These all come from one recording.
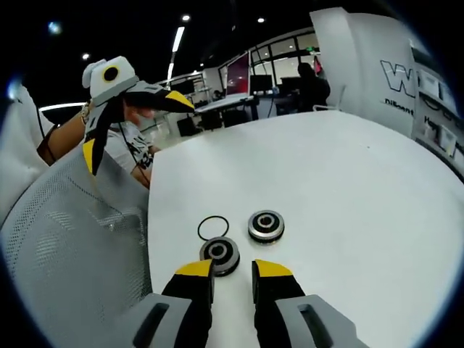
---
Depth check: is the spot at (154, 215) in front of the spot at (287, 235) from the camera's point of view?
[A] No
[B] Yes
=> A
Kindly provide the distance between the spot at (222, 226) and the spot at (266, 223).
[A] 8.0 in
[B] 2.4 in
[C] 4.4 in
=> B
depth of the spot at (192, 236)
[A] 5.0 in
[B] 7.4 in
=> B
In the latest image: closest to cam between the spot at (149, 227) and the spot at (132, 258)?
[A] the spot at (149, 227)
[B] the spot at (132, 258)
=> B
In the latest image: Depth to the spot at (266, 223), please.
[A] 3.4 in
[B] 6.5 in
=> B
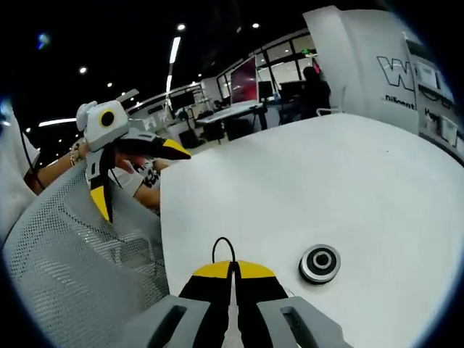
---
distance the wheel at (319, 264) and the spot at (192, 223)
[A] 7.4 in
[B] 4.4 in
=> A
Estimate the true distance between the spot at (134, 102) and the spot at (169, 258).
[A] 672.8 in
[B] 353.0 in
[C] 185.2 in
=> C
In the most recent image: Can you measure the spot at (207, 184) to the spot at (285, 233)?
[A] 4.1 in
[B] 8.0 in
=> B
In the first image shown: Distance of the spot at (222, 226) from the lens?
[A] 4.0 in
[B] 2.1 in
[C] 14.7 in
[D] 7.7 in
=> D
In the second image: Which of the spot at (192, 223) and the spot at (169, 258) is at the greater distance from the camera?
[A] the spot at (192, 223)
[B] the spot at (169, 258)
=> A
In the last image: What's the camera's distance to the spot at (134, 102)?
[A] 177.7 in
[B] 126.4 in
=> B
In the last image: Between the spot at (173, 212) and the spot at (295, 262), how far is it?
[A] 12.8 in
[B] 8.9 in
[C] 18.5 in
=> B
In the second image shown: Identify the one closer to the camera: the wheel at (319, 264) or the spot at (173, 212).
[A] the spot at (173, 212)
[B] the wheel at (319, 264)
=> B
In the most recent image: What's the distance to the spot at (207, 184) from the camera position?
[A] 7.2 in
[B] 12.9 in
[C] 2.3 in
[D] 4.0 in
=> B
